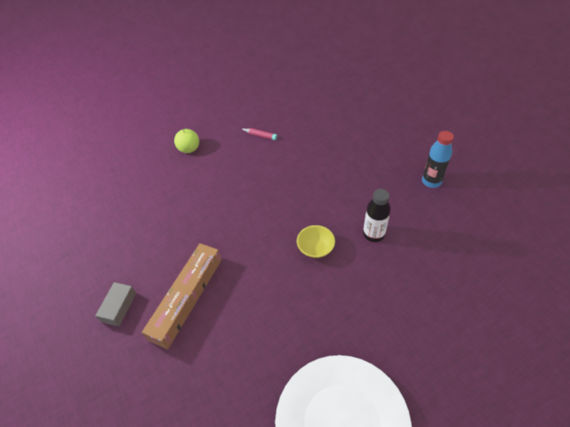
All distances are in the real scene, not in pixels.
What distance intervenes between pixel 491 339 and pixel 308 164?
0.56 m

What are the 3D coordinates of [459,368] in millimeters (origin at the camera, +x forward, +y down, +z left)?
(766, 273, -306)

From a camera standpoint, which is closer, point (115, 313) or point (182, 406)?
point (182, 406)

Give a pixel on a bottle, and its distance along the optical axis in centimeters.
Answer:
(438,160), 95.0 centimeters

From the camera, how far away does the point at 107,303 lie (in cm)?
84.7

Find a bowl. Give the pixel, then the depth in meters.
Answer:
(315, 241), 0.940 meters

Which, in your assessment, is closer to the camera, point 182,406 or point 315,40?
point 182,406

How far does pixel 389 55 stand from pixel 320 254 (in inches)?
30.12

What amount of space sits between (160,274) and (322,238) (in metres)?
0.35

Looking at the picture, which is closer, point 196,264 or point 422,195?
point 196,264

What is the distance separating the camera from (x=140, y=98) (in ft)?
4.22

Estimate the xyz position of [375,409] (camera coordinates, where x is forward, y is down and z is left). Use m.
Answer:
(0.729, 0.328, -0.152)

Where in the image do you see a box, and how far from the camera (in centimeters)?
(182,297), 83.4 centimeters

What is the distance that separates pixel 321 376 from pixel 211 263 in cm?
30.7

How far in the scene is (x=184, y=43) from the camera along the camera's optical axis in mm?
1456

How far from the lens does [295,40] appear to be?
1433 millimetres

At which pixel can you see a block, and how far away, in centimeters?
(116, 304), 84.5 centimeters

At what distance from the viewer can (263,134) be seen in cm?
114.4

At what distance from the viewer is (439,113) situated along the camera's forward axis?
3.859ft

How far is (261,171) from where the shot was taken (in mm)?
1080

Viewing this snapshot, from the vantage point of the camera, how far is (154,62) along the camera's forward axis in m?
1.40
